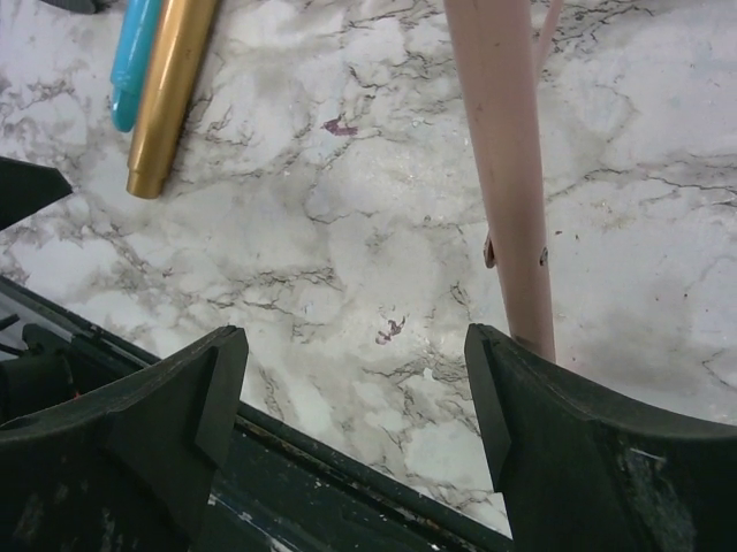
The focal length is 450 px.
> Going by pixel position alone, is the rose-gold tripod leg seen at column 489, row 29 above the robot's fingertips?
yes
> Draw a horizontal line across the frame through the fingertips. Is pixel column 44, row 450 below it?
yes
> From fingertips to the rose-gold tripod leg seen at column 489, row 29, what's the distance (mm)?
101
